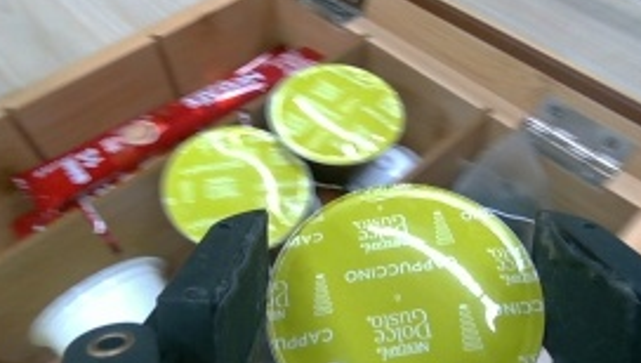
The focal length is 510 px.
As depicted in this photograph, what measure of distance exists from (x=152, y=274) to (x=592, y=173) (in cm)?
16.7

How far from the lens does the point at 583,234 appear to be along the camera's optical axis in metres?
0.079

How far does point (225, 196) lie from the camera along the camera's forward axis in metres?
0.189

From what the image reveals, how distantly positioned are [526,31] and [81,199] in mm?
301

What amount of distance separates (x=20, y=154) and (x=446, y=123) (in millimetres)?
186

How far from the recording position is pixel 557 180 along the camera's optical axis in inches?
7.37

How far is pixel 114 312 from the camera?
183 mm

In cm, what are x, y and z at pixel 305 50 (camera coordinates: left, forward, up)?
(0.7, 27.4, 6.8)

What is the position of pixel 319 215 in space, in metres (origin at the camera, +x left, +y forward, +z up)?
(0.000, 0.092, -0.006)

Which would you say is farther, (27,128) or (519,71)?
(27,128)

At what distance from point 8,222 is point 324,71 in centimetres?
16.3

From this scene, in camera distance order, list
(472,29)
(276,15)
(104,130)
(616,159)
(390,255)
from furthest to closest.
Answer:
(276,15) → (104,130) → (472,29) → (616,159) → (390,255)

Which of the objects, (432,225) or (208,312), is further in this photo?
(432,225)

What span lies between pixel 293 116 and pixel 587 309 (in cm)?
15.0

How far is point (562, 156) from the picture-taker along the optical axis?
7.32 inches

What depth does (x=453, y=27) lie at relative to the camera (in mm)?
217

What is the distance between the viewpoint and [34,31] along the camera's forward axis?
38.9cm

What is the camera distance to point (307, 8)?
0.260 metres

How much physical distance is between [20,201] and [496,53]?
0.221m

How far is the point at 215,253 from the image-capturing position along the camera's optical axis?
0.080 metres

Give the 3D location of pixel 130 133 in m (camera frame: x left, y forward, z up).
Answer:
(0.082, 0.229, 0.021)

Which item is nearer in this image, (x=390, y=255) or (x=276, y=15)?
(x=390, y=255)

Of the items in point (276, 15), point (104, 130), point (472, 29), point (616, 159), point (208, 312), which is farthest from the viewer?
point (276, 15)
